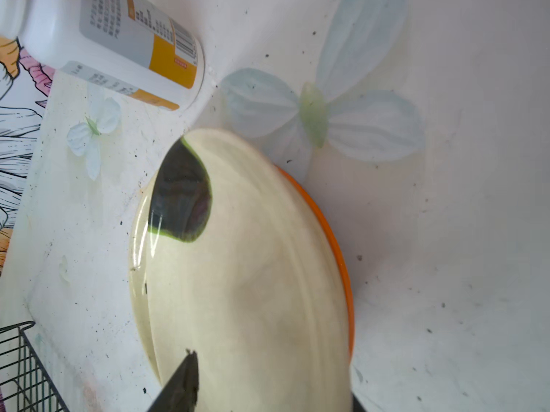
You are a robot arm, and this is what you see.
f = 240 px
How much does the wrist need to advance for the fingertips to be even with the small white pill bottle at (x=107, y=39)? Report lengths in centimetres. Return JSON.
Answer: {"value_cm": 8.2}
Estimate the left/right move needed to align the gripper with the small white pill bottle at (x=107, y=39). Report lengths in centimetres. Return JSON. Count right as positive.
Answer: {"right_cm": -6.9}
